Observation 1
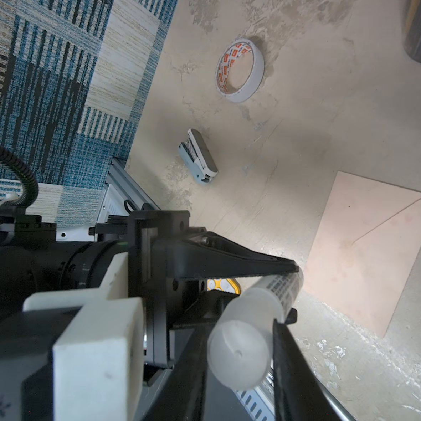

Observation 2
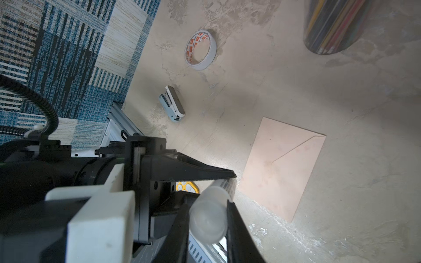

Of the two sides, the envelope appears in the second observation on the right.
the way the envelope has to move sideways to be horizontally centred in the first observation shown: left.
